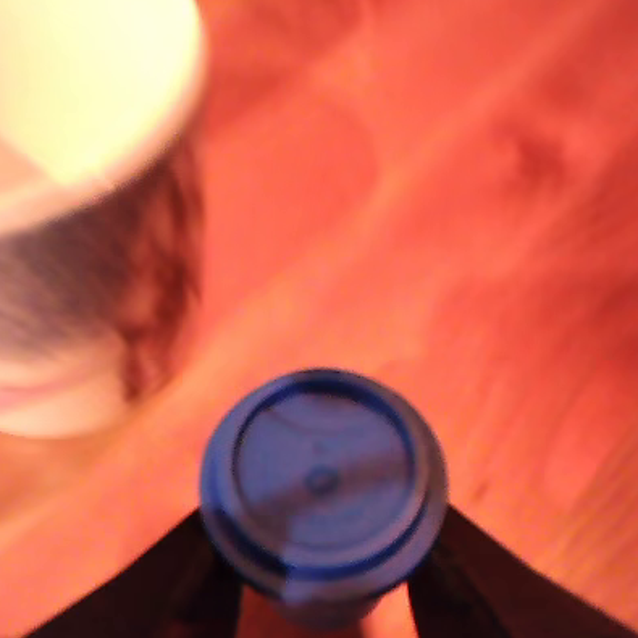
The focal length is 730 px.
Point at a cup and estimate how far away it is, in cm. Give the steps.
Position in the image: (323, 478)
Edges: (238, 404), (409, 574)
Size in the image = √((409 − 238)² + (574 − 404)²) = 241 px
Physical size ≈ 3.4 cm
Distance from the camera = focal length × physical size ÷ size in the image = 730 × 3.4 ÷ 241 = 10.3 cm
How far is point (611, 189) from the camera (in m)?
0.221
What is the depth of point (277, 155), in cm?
22.2
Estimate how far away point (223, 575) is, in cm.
10.6
